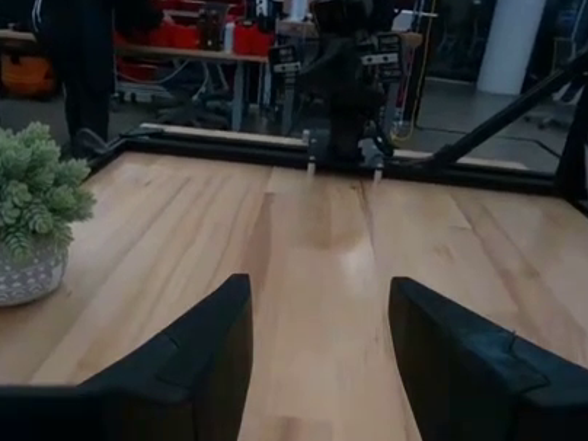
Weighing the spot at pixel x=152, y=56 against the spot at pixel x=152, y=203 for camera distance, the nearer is the spot at pixel x=152, y=203.
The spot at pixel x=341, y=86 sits 0.583 meters from the camera.
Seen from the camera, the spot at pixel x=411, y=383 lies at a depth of 0.094 meters.
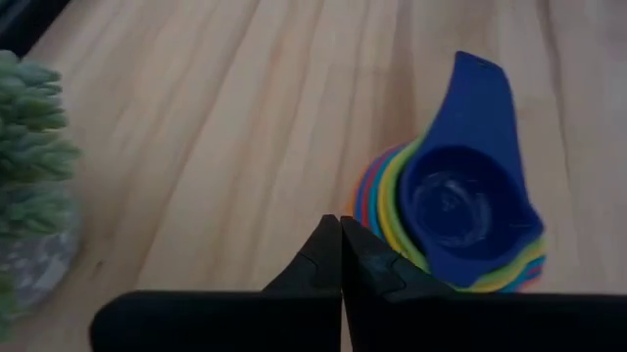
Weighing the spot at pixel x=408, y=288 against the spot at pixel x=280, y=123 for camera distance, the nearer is the spot at pixel x=408, y=288.
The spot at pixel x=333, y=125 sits 0.222 meters from the camera.
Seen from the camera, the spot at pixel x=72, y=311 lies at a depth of 0.159 meters.
